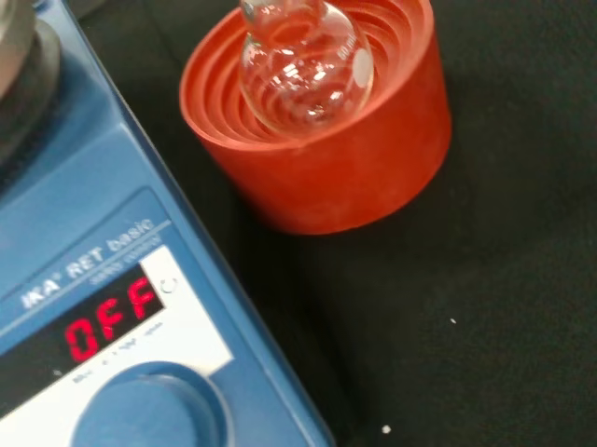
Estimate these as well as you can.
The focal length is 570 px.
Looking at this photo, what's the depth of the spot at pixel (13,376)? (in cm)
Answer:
about 15.6 cm
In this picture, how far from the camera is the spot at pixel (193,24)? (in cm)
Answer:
about 33.2 cm
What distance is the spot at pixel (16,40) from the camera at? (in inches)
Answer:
about 7.6 in
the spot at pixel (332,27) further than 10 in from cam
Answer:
nope
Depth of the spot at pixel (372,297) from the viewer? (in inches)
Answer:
about 7.5 in
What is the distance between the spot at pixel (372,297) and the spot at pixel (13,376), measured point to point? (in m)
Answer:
about 0.109 m
